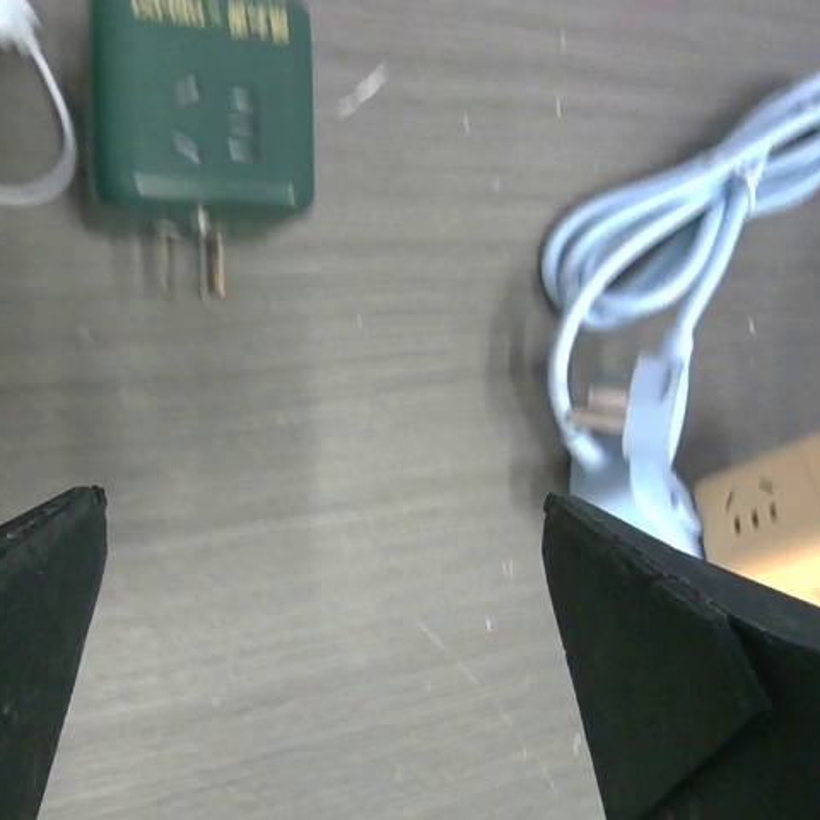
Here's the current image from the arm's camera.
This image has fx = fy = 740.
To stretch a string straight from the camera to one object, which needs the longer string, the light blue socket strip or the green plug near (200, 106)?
the light blue socket strip
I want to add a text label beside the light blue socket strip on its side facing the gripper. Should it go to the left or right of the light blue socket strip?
left
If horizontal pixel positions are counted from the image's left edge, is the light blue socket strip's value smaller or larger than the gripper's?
larger
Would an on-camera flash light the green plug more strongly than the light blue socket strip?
yes
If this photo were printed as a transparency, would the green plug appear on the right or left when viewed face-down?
right
